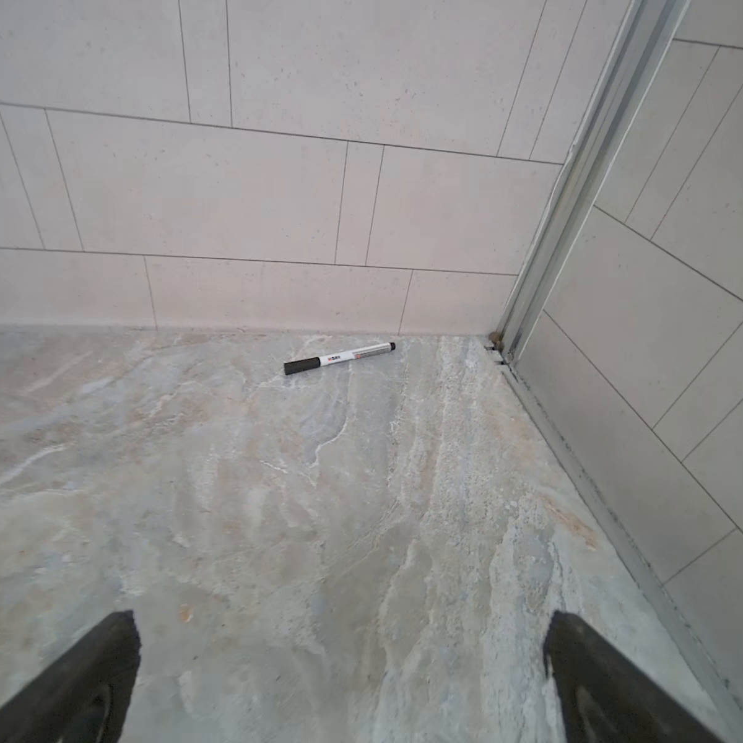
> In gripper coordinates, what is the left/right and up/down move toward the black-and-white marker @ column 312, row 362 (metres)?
The gripper should go 0.030 metres left and 0.092 metres down.
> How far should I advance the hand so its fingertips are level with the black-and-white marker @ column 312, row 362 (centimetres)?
34.5 centimetres or so.
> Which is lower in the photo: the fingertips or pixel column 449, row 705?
Pixel column 449, row 705 is lower in the photo.
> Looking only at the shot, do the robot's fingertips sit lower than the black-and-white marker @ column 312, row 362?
Yes.
